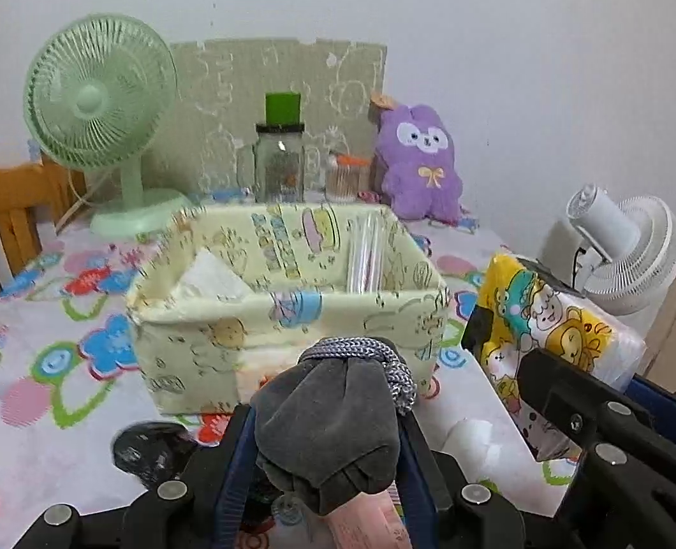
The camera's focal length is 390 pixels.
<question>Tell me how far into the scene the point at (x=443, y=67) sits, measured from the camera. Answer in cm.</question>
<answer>roughly 64.7 centimetres</answer>
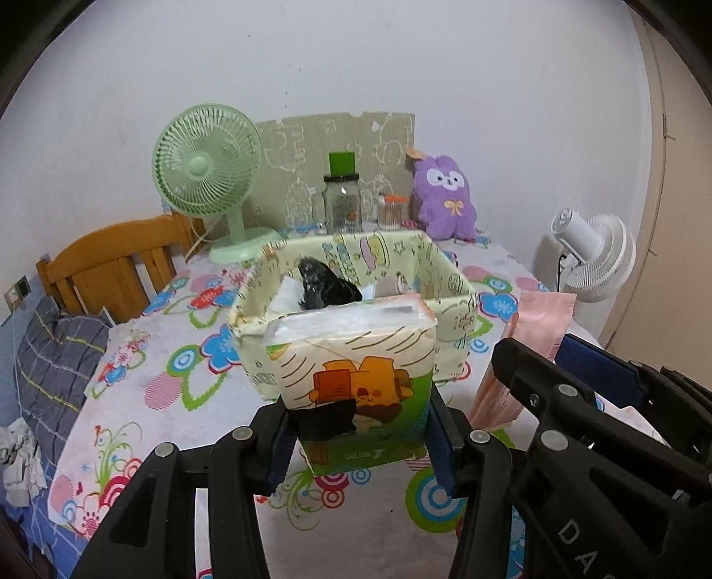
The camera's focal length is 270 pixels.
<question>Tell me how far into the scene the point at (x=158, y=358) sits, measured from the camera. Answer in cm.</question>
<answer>roughly 29.1 centimetres</answer>
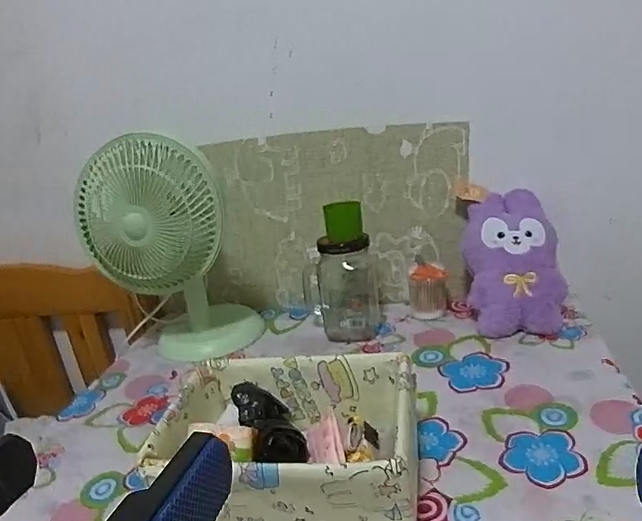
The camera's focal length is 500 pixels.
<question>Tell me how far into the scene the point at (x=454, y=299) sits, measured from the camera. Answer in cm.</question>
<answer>roughly 78.6 centimetres</answer>
